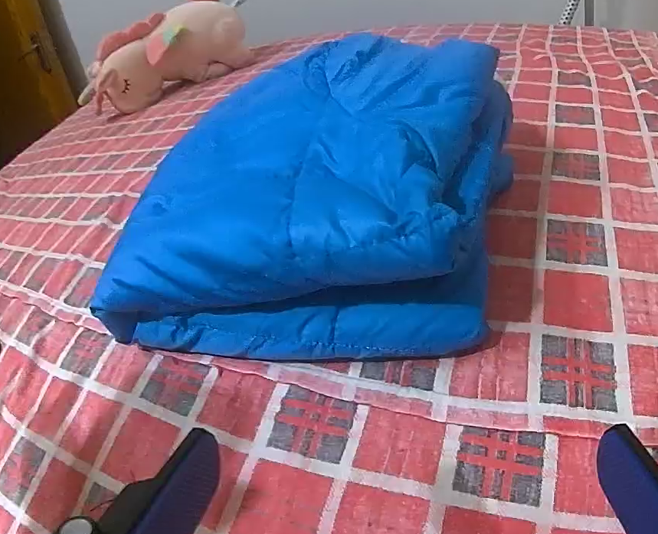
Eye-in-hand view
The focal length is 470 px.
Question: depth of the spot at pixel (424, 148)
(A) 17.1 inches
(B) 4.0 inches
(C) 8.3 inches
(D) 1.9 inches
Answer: (C) 8.3 inches

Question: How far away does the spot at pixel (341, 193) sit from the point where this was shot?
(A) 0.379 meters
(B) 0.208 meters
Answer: (B) 0.208 meters

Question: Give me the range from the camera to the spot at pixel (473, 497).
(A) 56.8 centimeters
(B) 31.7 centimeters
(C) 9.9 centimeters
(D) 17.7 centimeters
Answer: (D) 17.7 centimeters

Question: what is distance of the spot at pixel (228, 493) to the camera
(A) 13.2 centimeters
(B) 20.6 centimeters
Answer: (B) 20.6 centimeters

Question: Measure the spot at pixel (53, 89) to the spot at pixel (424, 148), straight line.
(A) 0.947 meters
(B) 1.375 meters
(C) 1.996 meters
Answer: (C) 1.996 meters

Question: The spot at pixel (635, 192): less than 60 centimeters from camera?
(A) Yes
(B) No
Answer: (A) Yes

